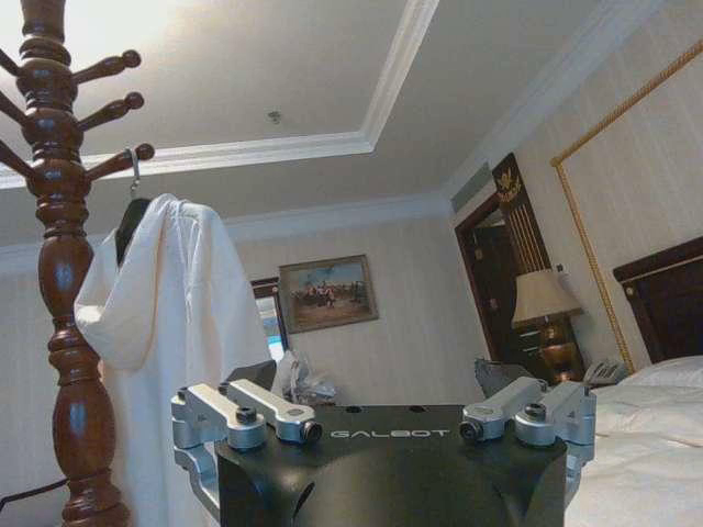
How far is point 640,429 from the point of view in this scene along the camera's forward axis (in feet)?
3.83

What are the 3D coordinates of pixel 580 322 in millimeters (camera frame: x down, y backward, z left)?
(342, -2807, -1475)

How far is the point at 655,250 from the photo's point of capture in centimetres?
221.7

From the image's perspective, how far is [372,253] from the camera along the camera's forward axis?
405.1cm

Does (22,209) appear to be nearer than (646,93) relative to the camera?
No

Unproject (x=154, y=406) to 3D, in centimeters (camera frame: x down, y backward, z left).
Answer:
(20.3, -63.7, 29.5)

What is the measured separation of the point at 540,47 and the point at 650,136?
814mm

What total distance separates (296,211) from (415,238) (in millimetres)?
1165

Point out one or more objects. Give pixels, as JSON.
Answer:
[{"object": "clothes hanger", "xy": [129, 215]}]

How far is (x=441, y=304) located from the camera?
4031 millimetres

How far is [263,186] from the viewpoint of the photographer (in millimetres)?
3391

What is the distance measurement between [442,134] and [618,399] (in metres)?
2.25

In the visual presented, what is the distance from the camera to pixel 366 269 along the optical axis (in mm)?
3989

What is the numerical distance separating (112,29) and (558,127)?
2512 millimetres

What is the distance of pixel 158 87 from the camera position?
7.515 ft

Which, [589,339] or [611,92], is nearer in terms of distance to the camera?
[611,92]

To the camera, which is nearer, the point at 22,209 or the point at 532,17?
the point at 532,17

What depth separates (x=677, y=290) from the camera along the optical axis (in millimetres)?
2074
